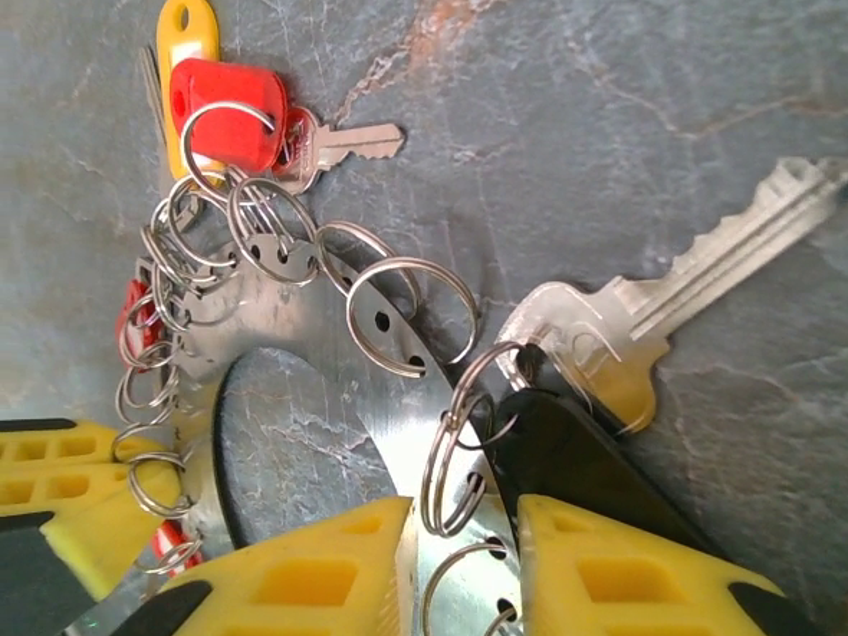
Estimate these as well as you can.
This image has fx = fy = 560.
<question>Looking at this image, is the silver key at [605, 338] placed to the right or the left of the red tag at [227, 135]?
A) left
B) right</question>
<answer>B)</answer>
<question>When the red tag is moved over to the silver key, does it end up farther from the camera or closer to it?
A) farther
B) closer</question>
<answer>B)</answer>
<question>To get the red tag onto the silver key, is the required image direction down or up?
A) up
B) down</question>
<answer>B)</answer>
